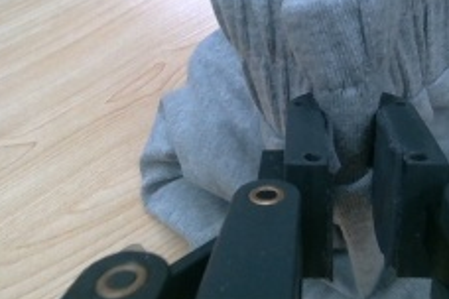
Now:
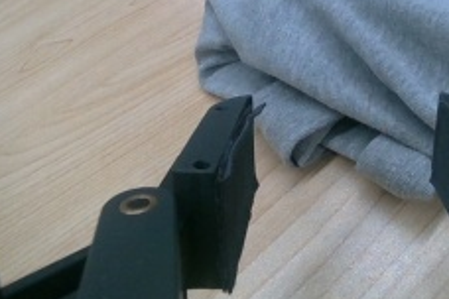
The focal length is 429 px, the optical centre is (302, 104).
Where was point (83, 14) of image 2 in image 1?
[51, 110]
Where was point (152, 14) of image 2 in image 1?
[133, 118]
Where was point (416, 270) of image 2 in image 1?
out of view
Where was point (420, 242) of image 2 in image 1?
out of view
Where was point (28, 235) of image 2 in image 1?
out of view
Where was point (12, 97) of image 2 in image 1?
out of view
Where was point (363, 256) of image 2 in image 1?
out of view
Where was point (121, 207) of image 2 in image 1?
on the gripper
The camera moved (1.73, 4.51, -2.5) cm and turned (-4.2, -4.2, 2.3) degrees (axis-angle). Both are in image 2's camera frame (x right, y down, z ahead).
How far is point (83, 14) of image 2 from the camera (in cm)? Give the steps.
Same point in image 1: (51, 110)
Lens distortion: small
Without the rotation = (51, 110) rotated by (4.2, 4.2, -2.3) degrees = (91, 88)
Parallax in y = 88 - 14 = 74 px
Pixels from centre = 88 - 104 = -16 px
Depth = (focal length * move down - pixels from centre * move ahead) / parallax = (429 * 4.51 - (-16) * (-2.5)) / 74 = (1934.79 - 40) / 74 = 1894.79 / 74 = 25.6 cm
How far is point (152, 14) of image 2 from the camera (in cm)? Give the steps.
Same point in image 1: (133, 118)
Lens distortion: small
Without the rotation = (133, 118) rotated by (4.2, 4.2, -2.3) degrees = (168, 93)
Parallax in y = 93 - 14 = 79 px
Pixels from centre = 93 - 104 = -11 px
Depth = (focal length * move down - pixels from centre * move ahead) / parallax = (429 * 4.51 - (-11) * (-2.5)) / 79 = (1934.79 - 27.5) / 79 = 1907.29 / 79 = 24.1 cm
